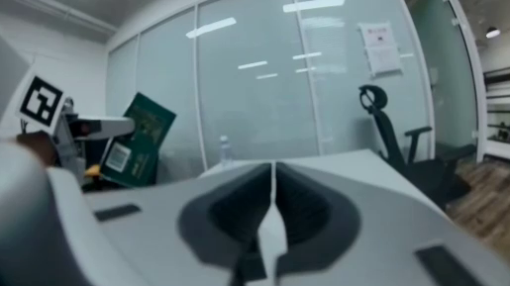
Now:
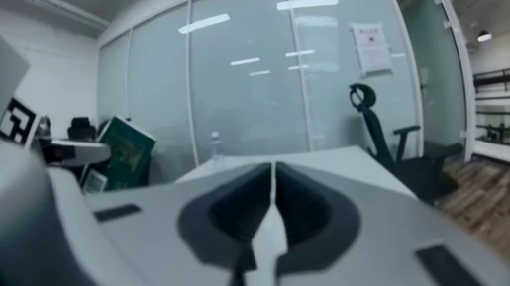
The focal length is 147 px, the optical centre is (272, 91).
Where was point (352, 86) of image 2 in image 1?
[362, 88]
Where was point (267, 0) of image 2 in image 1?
[273, 3]
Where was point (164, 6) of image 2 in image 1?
[171, 11]
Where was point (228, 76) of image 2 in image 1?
[235, 80]
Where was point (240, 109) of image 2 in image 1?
[248, 112]
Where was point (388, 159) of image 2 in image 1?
[400, 162]
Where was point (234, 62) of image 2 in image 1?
[241, 66]
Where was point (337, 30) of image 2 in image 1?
[344, 30]
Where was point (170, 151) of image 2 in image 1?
[178, 155]
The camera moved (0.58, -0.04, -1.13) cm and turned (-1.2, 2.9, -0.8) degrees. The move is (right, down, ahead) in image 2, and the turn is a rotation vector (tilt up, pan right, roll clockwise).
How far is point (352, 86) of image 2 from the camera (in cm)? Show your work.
In image 1: (362, 88)
Lens distortion: too large to triangulate
Depth by eye ≈ 90.2 cm
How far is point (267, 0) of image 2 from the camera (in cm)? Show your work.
In image 1: (273, 3)
Lens distortion: too large to triangulate
Depth by eye ≈ 131.7 cm
